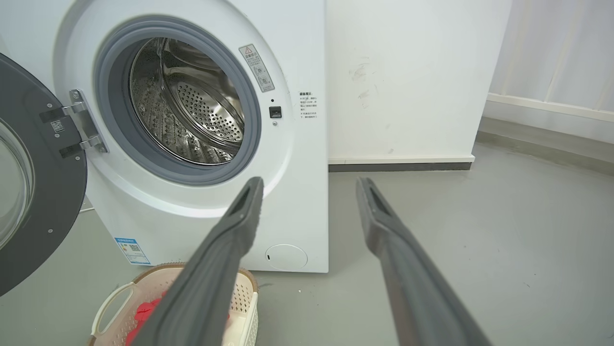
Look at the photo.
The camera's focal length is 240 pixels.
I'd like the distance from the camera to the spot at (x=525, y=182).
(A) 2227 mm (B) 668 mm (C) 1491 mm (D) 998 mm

(D) 998 mm

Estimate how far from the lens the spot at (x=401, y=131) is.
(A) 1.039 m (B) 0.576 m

(A) 1.039 m

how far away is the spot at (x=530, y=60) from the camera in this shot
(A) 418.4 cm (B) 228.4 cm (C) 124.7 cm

(C) 124.7 cm

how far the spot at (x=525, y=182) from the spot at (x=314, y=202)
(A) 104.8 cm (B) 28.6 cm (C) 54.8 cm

(A) 104.8 cm

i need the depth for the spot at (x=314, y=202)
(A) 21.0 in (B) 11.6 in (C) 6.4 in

(A) 21.0 in

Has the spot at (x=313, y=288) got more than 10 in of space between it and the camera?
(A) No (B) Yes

(B) Yes

